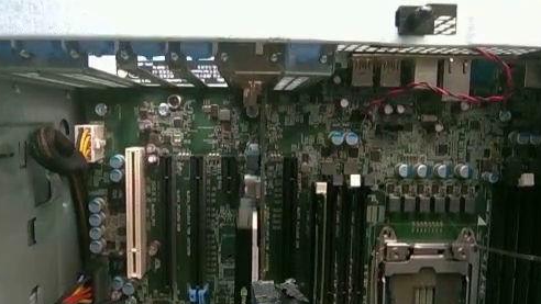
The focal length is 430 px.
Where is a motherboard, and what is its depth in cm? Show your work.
Pixel: (333, 198)
Edge pixels: (91, 197), (492, 209)
Apparent size = √((492 − 91)² + (209 − 197)²) = 401 px
Physical size ≈ 27.4 cm
Distance = focal length × physical size / apparent size = 430 × 27.4 / 401 = 29.4 cm
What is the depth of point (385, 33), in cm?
13.8
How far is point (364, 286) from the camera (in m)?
0.297
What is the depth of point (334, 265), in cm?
29.5
